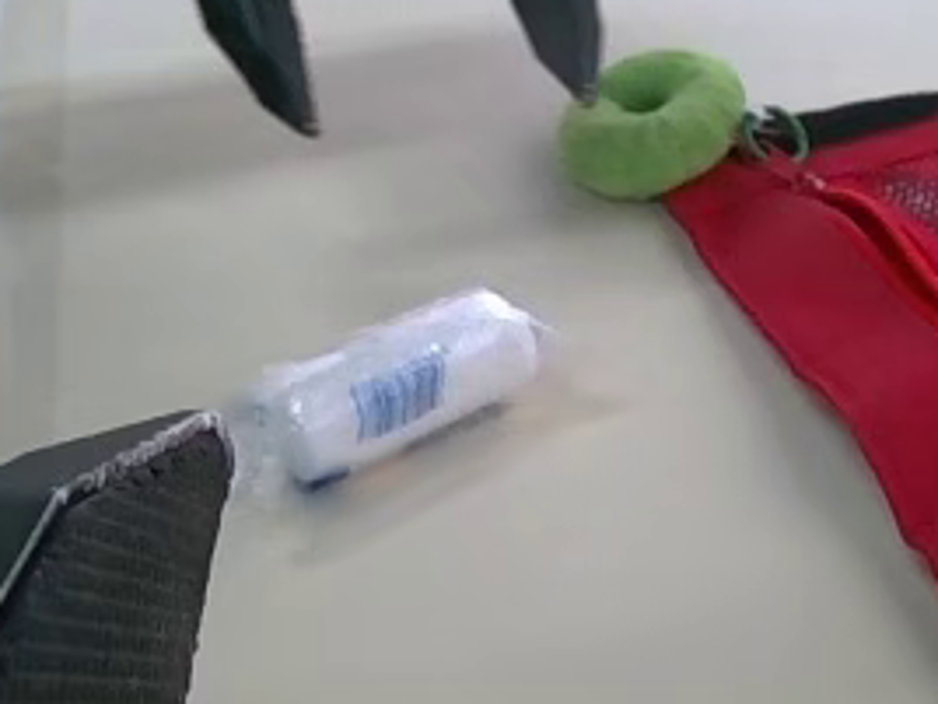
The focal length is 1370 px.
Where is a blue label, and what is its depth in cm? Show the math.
Position in the image: (397, 397)
Endpoints: (359, 414), (442, 378)
Size in pixels = sqrt((442 - 359)^2 + (414 - 378)^2) = 90 px
Actual size ≈ 2.1 cm
Distance = focal length * actual size / size in pixels = 1370 * 2.1 / 90 = 32.0 cm
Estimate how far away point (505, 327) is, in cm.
33.2
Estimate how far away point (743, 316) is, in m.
0.37
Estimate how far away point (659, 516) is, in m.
0.31
